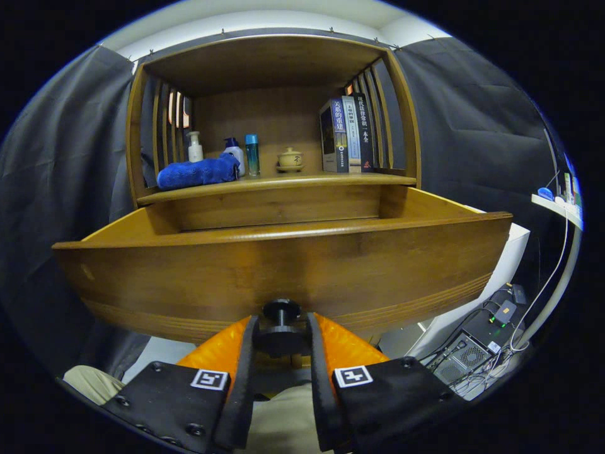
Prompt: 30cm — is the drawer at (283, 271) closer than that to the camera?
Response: Yes

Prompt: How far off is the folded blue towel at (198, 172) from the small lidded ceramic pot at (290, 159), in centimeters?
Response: Roughly 29.0cm.

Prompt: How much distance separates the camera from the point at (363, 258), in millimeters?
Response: Approximately 139mm.

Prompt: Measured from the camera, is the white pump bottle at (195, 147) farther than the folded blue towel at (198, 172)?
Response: Yes

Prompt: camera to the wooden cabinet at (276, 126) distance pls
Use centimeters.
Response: Its depth is about 60.5cm.

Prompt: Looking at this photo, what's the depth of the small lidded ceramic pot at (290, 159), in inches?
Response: About 22.5in from the camera.

